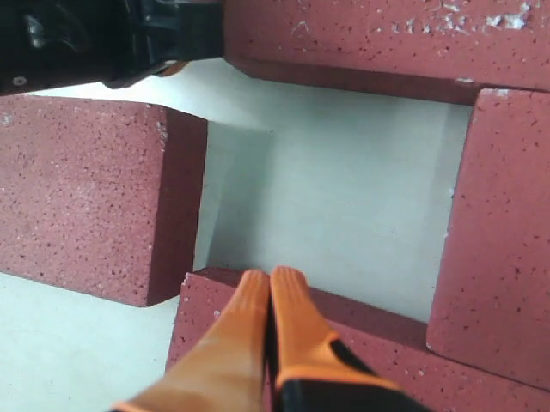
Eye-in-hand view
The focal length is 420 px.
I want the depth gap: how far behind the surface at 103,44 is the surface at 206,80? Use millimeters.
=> 112
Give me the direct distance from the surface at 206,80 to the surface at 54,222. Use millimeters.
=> 134
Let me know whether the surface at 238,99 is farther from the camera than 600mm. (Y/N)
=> N
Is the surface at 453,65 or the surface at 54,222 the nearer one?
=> surface at 453,65
